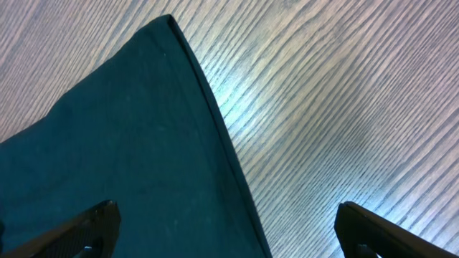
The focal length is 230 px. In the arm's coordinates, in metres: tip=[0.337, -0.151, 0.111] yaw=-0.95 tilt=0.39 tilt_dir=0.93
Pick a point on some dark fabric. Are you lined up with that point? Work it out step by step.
Dark fabric: pixel (128, 144)
Spot straight below the gripper: (243, 158)
Gap right in the picture ≈ -0.114 m
Gap up in the picture ≈ 0.011 m
Picture right, in the arm's axes = (cos(yaw), sin(yaw)) = (cos(-0.95), sin(-0.95)) = (0.582, -0.813)
Picture up, in the arm's axes = (-sin(yaw), cos(yaw)) = (0.813, 0.582)
Move = gap right × picture right + gap up × picture up = -0.114 × (0.582, -0.813) + 0.011 × (0.813, 0.582) = (-0.057, 0.099) m
Goal = tip + move = (0.337, -0.151) + (-0.057, 0.099) = (0.280, -0.052) m
Length of the move = √((-0.057)² + 0.099²) = 0.114 m
Lined up (within 0.02 m)? 0.114 ≥ 0.02, so no
